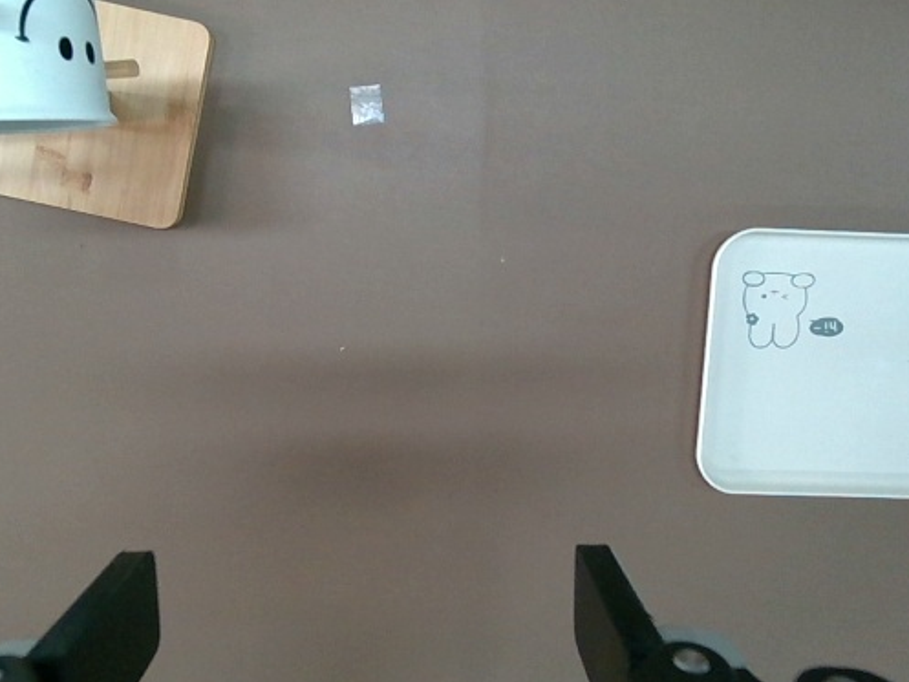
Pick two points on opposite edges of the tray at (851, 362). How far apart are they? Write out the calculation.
Real span ≈ 21.9 cm
Edge pixels: (845, 496), (851, 233)
Span in the image = √((851 − 845)² + (496 − 233)²) = 263 px
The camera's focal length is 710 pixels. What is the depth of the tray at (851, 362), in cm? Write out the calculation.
Depth = focal length × real span / span in the image = 710 × 21.9 / 263 = 59.1 cm
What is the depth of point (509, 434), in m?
0.58
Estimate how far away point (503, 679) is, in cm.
60.9
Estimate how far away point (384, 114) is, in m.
0.55
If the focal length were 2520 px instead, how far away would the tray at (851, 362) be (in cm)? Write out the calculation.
Depth = focal length × real span / span in the image = 2520 × 21.9 / 263 = 209.8 cm
